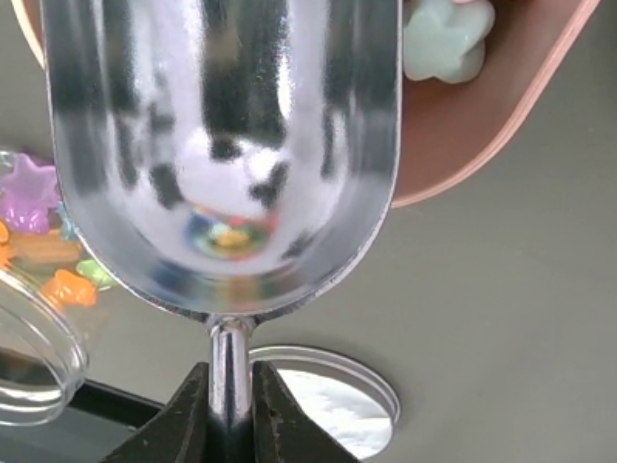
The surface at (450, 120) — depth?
Approx. 13.9 cm
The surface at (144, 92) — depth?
Approx. 9.7 cm
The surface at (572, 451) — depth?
Approx. 27.7 cm
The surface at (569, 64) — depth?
Approx. 15.6 cm
